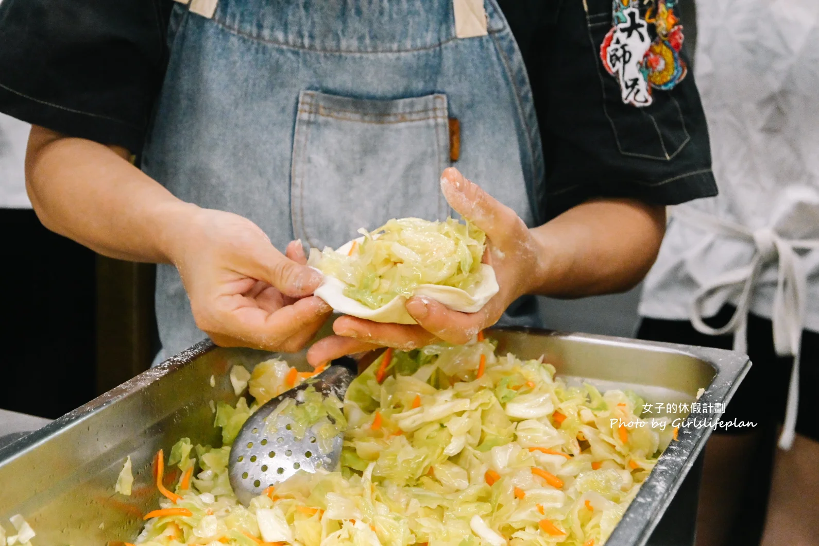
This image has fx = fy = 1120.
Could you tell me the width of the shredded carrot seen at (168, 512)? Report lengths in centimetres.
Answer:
0.4 centimetres
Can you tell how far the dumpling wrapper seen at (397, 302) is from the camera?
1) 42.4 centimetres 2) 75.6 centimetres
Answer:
2
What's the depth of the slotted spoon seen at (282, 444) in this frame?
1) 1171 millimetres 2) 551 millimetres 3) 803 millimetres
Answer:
3
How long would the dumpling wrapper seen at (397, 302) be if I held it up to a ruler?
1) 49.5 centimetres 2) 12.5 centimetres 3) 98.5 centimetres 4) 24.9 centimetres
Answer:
2
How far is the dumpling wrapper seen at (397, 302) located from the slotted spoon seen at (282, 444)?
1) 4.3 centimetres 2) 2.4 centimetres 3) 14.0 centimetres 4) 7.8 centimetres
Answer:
3
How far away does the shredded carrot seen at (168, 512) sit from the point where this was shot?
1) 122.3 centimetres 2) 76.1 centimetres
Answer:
2
